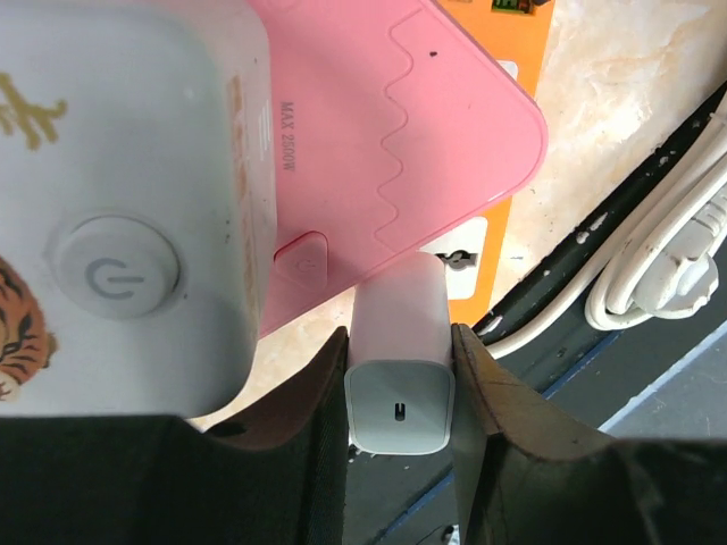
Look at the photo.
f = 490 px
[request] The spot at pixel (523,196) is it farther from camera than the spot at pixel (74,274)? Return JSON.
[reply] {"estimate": true}
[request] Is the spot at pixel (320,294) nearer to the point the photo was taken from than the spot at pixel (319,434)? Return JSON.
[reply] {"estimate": false}
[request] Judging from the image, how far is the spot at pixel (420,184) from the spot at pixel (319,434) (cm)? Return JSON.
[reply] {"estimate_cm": 6.4}
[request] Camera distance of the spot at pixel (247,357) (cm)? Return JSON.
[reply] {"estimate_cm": 7.7}
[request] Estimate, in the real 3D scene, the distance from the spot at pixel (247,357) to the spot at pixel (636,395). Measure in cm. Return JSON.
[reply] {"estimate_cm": 27.2}
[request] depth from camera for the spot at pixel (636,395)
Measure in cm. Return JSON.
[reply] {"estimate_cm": 27.4}
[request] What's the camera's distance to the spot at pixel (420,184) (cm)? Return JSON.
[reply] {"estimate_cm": 12.3}
